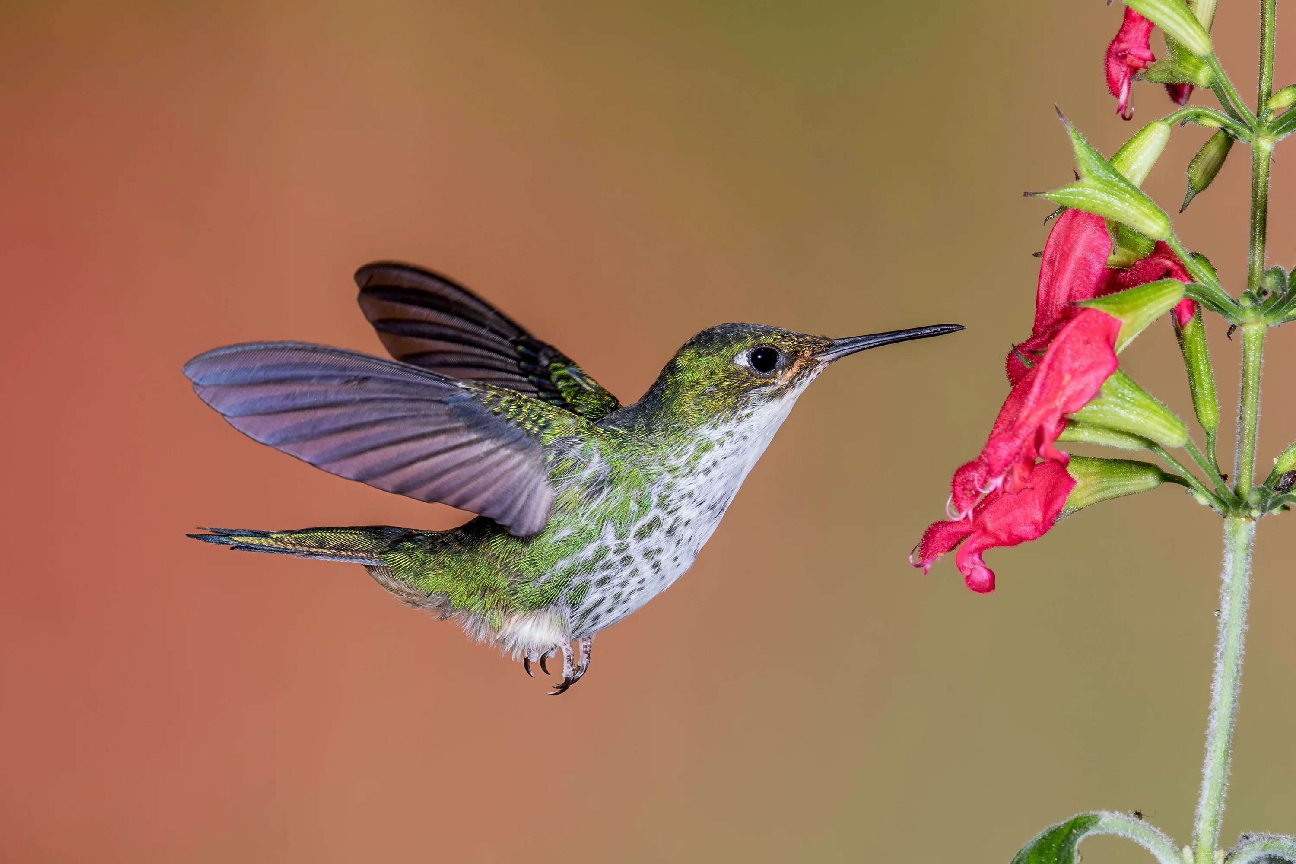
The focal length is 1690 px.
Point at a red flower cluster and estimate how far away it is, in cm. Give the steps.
Location: (1042, 399)
Opposite edges: (964, 578), (1104, 220)
Span in the image = √((1104 − 964)² + (578 − 220)²) = 384 px
Physical span ≈ 4.7 cm
Distance from the camera = focal length × physical span ÷ span in the image = 1690 × 4.7 ÷ 384 = 20.7 cm
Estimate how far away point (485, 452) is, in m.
0.267
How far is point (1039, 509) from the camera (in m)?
0.208
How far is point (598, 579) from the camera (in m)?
0.271
